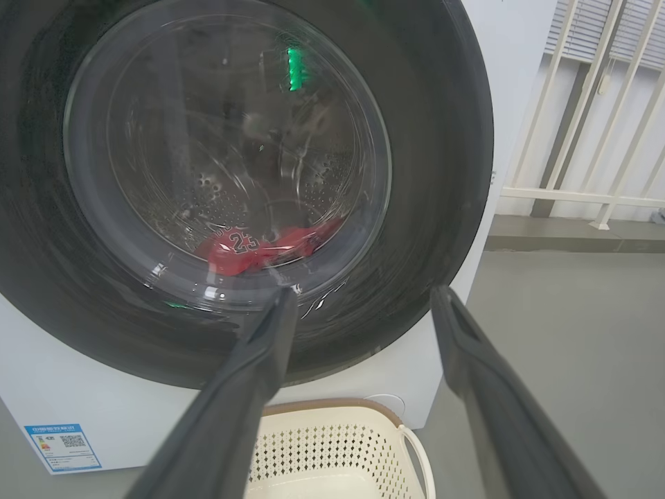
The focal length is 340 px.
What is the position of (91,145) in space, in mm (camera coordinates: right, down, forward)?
(-238, -103, 352)

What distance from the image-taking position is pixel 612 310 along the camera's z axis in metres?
1.078

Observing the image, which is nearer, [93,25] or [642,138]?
[93,25]

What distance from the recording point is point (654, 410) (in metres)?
0.693

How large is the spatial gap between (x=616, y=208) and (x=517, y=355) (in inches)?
50.79

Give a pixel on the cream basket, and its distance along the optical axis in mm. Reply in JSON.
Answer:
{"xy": [335, 444], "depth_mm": 542}

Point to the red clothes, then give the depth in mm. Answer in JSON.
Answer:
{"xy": [253, 249], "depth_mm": 490}

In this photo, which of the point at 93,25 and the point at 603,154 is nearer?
the point at 93,25

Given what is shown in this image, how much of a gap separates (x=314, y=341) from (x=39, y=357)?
33.0 cm

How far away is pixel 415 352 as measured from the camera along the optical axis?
50.8cm

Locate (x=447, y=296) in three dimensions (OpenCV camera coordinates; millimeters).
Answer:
(32, 13, 91)

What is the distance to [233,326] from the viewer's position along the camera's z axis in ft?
1.354

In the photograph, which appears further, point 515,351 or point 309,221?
point 515,351

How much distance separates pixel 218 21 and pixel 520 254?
1515 millimetres

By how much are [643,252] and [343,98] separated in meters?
1.970

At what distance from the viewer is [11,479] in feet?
1.729

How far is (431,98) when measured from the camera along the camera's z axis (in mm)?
305

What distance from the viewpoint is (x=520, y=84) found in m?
0.350

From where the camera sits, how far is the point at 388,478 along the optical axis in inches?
19.59
